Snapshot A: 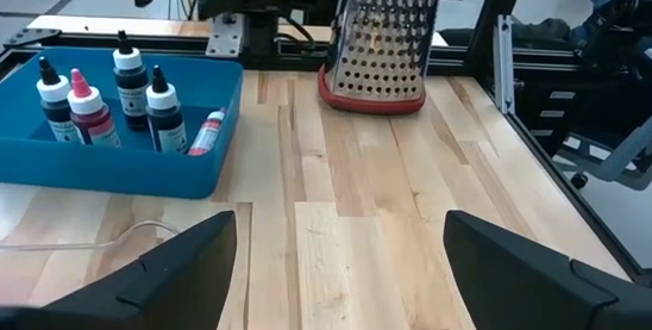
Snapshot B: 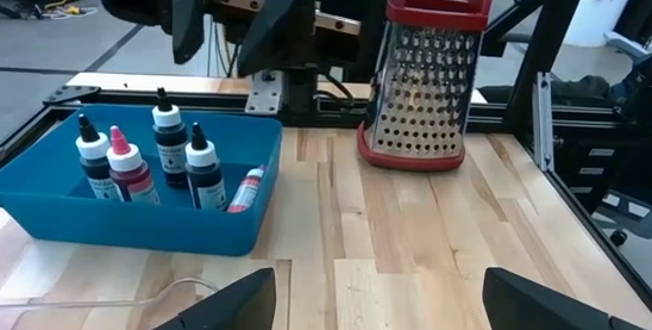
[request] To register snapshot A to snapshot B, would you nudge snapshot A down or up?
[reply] down
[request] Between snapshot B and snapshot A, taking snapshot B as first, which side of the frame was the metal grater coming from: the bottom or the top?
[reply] the bottom
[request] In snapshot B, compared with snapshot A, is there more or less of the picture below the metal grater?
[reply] less
